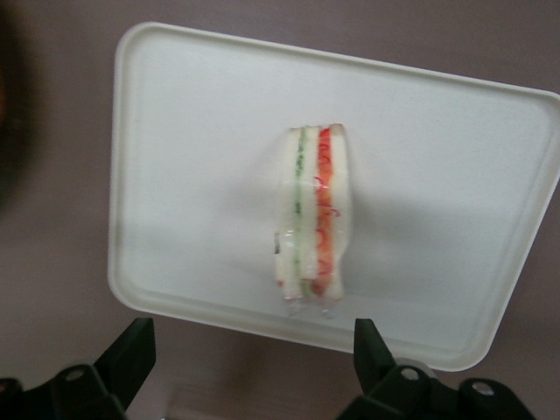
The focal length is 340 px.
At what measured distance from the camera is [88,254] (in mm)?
345

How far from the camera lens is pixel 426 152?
0.290 m

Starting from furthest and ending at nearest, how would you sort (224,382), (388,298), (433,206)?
(224,382) > (388,298) > (433,206)

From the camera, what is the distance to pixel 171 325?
0.359 m

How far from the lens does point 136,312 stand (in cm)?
35.9

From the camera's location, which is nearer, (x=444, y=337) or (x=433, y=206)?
(x=433, y=206)

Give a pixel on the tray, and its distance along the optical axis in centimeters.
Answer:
(184, 131), 30.4 centimeters

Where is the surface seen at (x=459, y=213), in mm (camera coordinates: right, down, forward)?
(158, -1, 301)

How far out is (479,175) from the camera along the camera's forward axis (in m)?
0.291

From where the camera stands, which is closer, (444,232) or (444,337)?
(444,232)

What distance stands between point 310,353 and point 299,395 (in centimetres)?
5.6

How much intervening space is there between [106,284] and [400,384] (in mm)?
336

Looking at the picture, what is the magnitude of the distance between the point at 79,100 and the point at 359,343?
313 mm

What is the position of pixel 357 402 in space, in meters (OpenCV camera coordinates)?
(0.019, 0.047, 0.085)

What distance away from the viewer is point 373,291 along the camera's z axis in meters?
0.328

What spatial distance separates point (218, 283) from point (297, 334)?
97mm

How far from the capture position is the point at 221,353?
0.364 metres

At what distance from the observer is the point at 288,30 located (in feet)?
0.903
